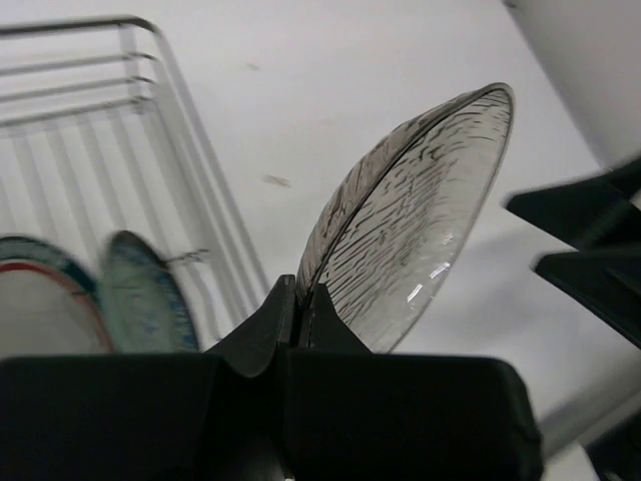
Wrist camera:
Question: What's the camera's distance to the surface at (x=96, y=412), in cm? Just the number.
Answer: 3.1

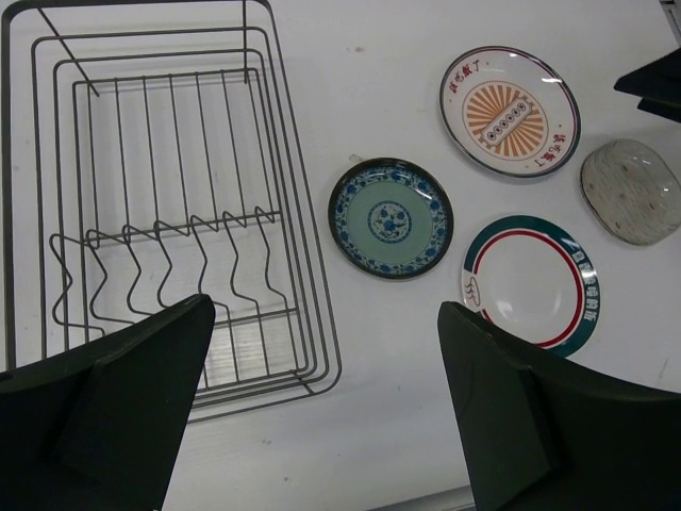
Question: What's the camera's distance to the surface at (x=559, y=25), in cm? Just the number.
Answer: 63.0

